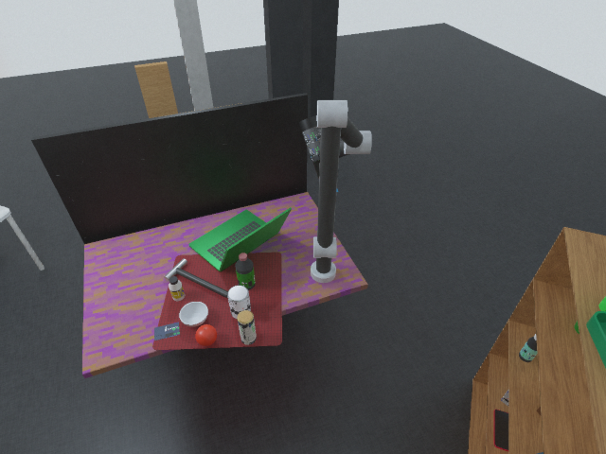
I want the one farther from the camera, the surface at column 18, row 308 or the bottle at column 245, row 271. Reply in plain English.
That would be the surface at column 18, row 308.
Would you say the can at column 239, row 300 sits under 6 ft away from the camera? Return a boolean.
true
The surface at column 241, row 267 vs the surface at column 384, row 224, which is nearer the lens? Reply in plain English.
Closer: the surface at column 241, row 267
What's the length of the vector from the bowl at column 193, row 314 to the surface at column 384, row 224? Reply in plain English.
Straight line: 5.4 ft.
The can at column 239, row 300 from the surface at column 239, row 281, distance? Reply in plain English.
That's roughly 0.5 ft.
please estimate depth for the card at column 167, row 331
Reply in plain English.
Looks like 4.7 ft.
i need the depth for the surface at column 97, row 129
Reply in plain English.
The depth is 4.9 ft.
